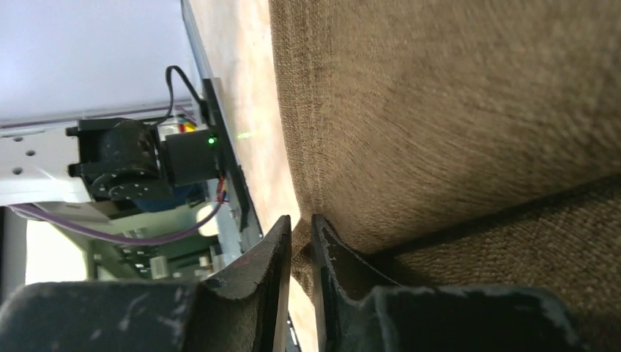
Give me the direct distance from the surface at (118, 193) to the surface at (341, 271).
a: 18.1 cm
b: 32.1 cm
b
Estimate how far the surface at (120, 296) lies from the surface at (288, 99) in the physical scene.
a: 12.1 cm
b: 6.1 cm
a
Looking at this photo, what's the depth of the surface at (138, 92)?
a: 45.1 cm
b: 64.8 cm
b
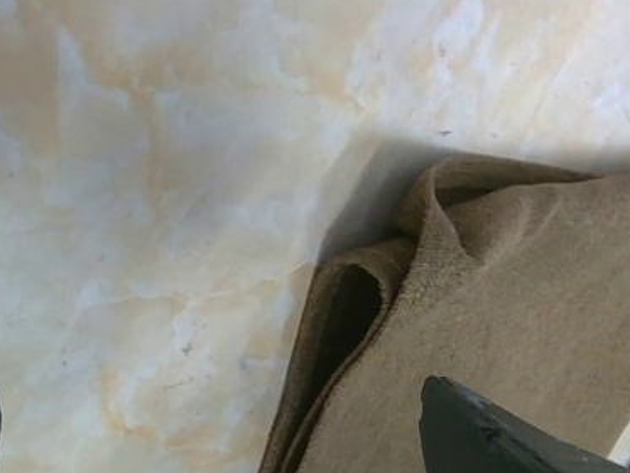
Give me the direct distance from the surface at (271, 453) to the surface at (411, 130).
a: 10.4 cm
b: 5.9 cm
a
Estimate how far the surface at (426, 264) lies from the surface at (419, 462) in the physical scene.
a: 10.8 cm
b: 16.4 cm
a
Looking at this photo, what's the depth of the surface at (411, 130)?
a: 10.4 cm
b: 19.5 cm
b
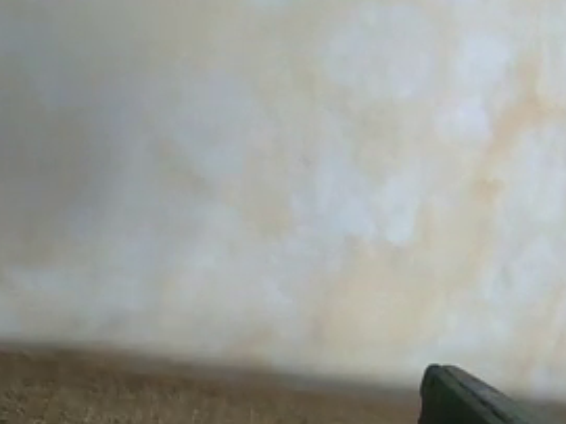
Give me the direct distance from the surface at (36, 245) to the surface at (3, 260).
0.7 cm
Estimate how far the surface at (356, 195) lies from the surface at (136, 391) in the physical scene.
a: 10.7 cm
b: 5.4 cm
c: 7.6 cm
c
Looking at this photo, what's the depth of the surface at (136, 391)?
a: 69.7 cm
b: 135.0 cm
c: 18.5 cm
d: 35.9 cm
c
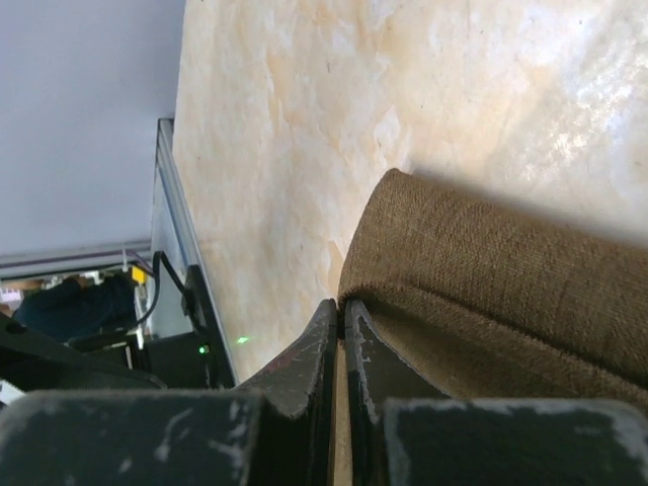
Give me the direct distance from the surface at (362, 175) to the surface at (515, 322).
a: 46.7 cm
b: 9.8 cm
c: 4.5 cm
d: 21.4 cm
b
Estimate how far the surface at (254, 347) lies from the surface at (103, 31) in the physical scene.
a: 74.4 cm
b: 17.0 cm
c: 8.1 cm
d: 35.6 cm
d
Looking at this photo, what's the depth of the surface at (187, 238)?
a: 52.1 cm
b: 32.6 cm
a
